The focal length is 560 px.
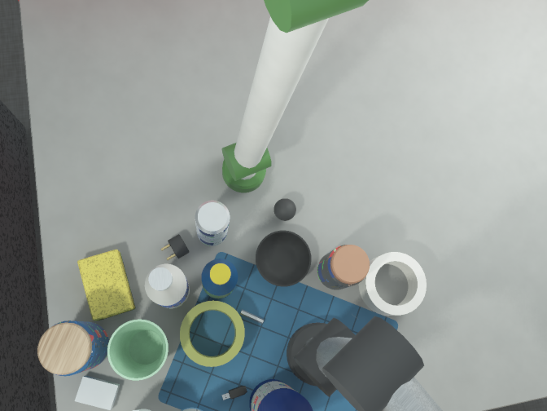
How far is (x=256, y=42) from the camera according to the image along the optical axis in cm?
108.1

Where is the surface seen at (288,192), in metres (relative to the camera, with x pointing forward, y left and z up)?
(1.024, -0.028, 0.023)

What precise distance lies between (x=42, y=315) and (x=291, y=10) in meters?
1.470

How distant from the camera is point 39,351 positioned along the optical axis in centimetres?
78.7

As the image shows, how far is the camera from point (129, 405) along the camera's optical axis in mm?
919

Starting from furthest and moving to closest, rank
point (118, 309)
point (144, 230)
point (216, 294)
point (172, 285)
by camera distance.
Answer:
point (144, 230) → point (118, 309) → point (216, 294) → point (172, 285)

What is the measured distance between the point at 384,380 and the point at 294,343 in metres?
0.348

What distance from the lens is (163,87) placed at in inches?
40.96

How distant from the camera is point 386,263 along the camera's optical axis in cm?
100.8

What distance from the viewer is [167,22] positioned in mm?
1069

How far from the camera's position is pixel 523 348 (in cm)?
101.1

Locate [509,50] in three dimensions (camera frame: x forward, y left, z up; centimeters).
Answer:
(114.0, -48.3, 31.5)

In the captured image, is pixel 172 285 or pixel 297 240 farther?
pixel 297 240

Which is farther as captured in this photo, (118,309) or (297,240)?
(297,240)

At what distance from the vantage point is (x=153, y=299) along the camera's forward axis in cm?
81.8

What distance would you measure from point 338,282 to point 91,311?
39.8 cm

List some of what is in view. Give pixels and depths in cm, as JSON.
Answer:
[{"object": "plug", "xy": [177, 247], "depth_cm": 95.5}, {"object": "sponge", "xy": [106, 285], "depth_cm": 92.4}, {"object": "ball", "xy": [285, 209], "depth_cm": 97.6}]

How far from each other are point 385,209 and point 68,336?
0.576m
